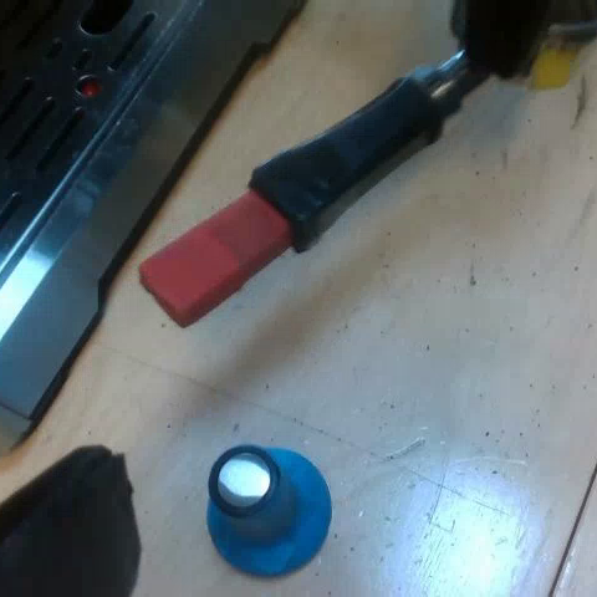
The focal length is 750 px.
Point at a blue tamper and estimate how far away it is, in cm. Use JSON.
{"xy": [270, 509], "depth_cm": 25.9}
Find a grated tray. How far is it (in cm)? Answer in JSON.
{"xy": [1, 236], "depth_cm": 31.1}
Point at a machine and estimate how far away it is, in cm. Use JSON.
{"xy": [26, 188], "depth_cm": 31.9}
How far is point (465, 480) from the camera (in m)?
0.320
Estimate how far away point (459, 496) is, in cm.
31.7
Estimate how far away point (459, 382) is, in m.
0.337
